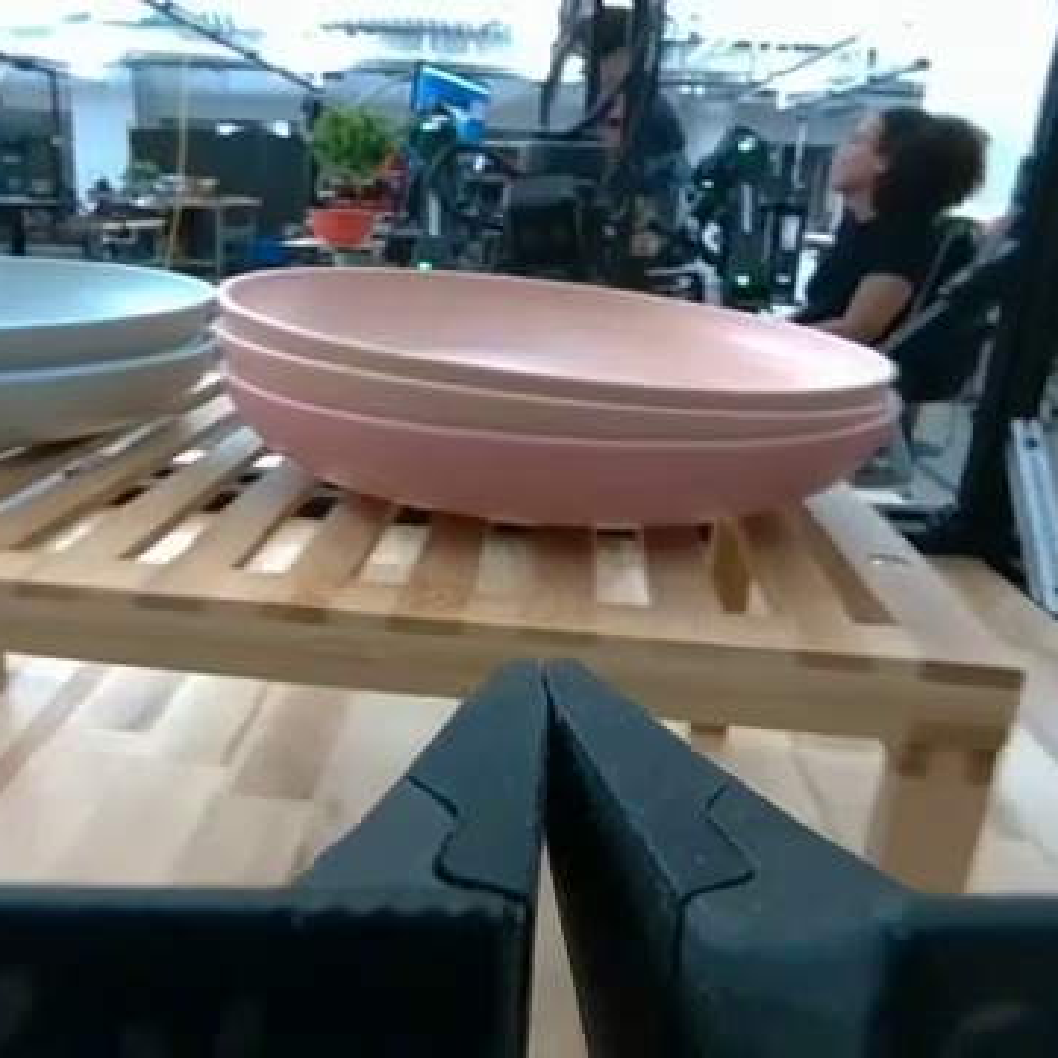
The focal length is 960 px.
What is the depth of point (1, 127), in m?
4.25
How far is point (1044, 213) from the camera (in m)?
0.68
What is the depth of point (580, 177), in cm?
59.7
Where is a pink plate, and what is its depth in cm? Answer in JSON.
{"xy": [459, 471], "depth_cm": 22.0}
